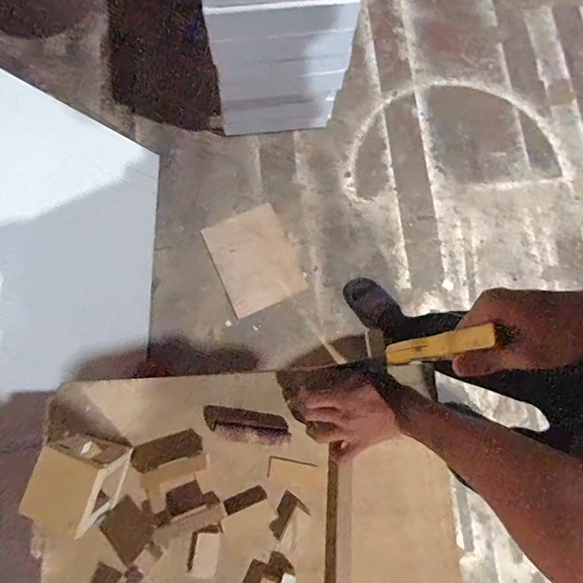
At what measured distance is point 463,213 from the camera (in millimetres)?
1394

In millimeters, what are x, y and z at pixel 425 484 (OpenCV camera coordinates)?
(182, 262, 573)

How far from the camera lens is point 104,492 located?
0.533m

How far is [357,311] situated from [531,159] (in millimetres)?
822

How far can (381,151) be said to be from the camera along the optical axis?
1429 millimetres

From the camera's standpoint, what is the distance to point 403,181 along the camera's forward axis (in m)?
1.403

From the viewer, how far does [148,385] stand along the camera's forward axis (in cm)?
58.5

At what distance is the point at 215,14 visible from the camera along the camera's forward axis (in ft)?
3.078

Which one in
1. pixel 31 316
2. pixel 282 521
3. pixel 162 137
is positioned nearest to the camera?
pixel 282 521

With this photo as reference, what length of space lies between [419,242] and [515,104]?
0.619 meters

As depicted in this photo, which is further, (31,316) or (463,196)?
(463,196)

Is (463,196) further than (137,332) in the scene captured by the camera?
Yes

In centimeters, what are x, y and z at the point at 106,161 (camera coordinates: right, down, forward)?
(-54.8, -38.7, 125.3)

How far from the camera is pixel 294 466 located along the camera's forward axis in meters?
0.561

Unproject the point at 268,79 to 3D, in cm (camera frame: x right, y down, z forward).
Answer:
(-6.5, -60.1, 117.8)

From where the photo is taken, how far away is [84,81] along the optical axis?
1607 mm

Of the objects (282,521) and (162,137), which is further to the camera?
(162,137)

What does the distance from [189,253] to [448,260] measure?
84.1cm

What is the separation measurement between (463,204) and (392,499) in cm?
110.2

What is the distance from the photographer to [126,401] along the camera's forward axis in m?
0.574

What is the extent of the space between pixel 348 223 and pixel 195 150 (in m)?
0.575

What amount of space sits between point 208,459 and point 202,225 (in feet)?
3.116

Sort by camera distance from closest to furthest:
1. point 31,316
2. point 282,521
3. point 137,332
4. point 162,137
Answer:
point 282,521, point 31,316, point 137,332, point 162,137
